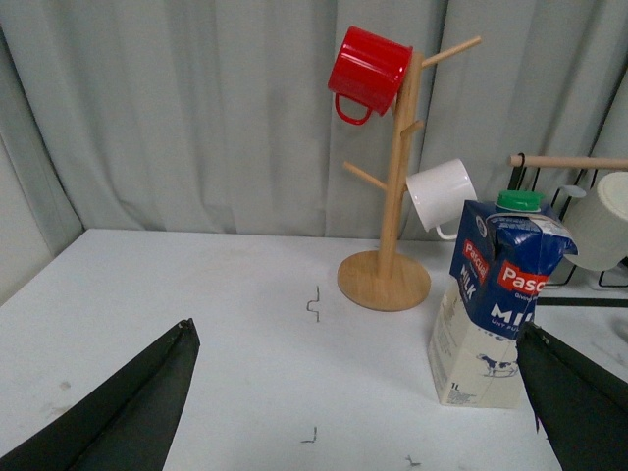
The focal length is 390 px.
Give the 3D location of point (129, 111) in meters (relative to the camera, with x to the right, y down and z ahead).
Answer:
(-0.249, -0.175, 0.524)

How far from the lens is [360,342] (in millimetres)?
443

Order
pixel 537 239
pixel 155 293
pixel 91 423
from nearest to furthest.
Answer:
pixel 91 423 < pixel 537 239 < pixel 155 293

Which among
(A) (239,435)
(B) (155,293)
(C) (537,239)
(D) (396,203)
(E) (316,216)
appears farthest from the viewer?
(E) (316,216)

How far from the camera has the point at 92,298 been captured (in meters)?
0.506

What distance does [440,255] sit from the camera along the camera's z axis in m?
0.600

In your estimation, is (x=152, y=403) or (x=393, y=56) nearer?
(x=152, y=403)

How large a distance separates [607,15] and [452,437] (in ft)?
1.570

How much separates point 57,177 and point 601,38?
73.8 cm

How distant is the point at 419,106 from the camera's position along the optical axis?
0.501 metres

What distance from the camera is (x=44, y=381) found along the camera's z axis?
0.394 metres

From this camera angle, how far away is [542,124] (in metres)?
0.518

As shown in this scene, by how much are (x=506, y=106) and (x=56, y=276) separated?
2.120ft

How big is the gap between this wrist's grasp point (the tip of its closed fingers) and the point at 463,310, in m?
0.259

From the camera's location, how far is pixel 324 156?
1.784 ft

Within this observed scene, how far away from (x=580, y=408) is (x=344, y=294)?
43.3 centimetres

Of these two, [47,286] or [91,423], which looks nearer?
[91,423]

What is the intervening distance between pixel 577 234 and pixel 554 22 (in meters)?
0.247

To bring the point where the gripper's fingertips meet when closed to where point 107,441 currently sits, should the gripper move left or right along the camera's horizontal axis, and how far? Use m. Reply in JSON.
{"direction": "left", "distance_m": 0.043}

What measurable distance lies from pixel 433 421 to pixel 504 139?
377 mm

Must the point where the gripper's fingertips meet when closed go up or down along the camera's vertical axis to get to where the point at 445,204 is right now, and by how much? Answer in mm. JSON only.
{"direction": "up", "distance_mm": 62}

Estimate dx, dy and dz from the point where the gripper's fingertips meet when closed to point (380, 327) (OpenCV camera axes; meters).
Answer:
(0.070, 0.081, 0.364)

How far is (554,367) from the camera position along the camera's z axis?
8.5cm

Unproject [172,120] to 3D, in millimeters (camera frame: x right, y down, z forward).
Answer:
(-188, -160, 516)

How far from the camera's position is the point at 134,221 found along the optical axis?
2.093 feet

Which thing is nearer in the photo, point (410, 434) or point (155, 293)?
point (410, 434)

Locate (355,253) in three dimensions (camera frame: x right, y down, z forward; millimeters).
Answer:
(61, 19, 571)
